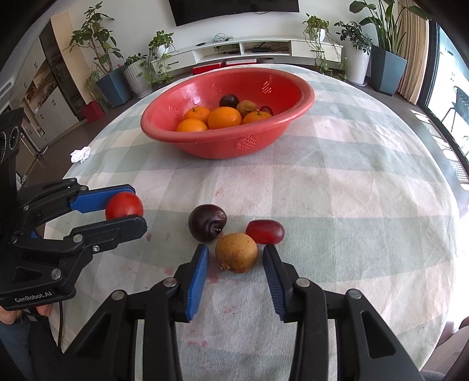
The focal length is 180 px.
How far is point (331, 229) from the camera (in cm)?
12.7
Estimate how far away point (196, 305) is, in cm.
7.5
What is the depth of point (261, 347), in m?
0.09
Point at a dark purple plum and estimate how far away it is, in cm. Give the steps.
Position in the image: (207, 221)
Edges: (193, 237), (219, 207)
Apparent span = √((219 − 193)² + (237 − 207)²) = 40 px
Real span ≈ 3.0 cm
Distance = focal length × real span ÷ apparent span = 180 × 3.0 ÷ 40 = 13.5 cm
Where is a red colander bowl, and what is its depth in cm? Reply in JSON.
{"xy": [249, 143], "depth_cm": 14.9}
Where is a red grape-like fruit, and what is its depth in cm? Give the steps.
Position in the image: (265, 231)
Edges: (245, 231), (284, 232)
Apparent span = √((284 − 245)² + (232 − 231)²) = 39 px
Real span ≈ 2.8 cm
Distance = focal length × real span ÷ apparent span = 180 × 2.8 ÷ 39 = 12.9 cm
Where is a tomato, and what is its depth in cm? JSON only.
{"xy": [123, 205], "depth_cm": 10.9}
